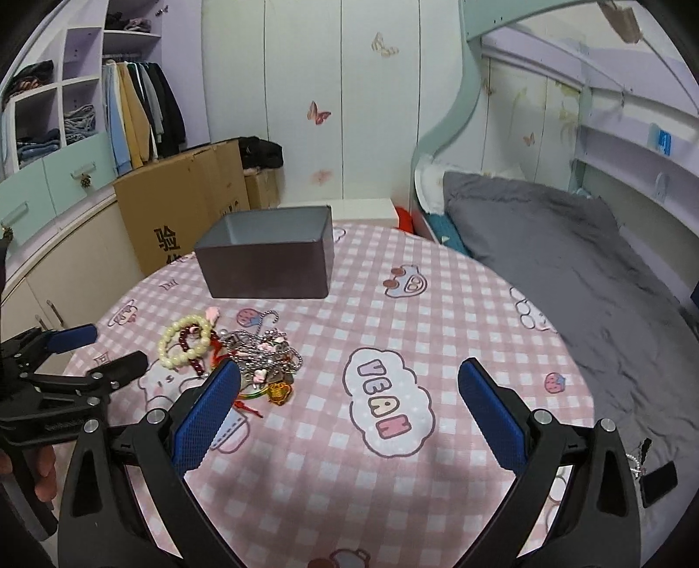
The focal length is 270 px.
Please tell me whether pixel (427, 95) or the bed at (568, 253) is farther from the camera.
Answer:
My answer is pixel (427, 95).
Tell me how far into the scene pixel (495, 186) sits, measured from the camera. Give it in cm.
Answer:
Its depth is about 106.1 cm.
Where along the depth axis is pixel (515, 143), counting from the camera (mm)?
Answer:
I'd say 1182 mm.
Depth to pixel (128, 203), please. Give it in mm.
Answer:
Somewhere near 719 mm.
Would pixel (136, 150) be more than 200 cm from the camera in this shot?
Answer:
No.
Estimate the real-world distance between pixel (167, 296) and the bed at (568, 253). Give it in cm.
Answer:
I get 109.3 cm.
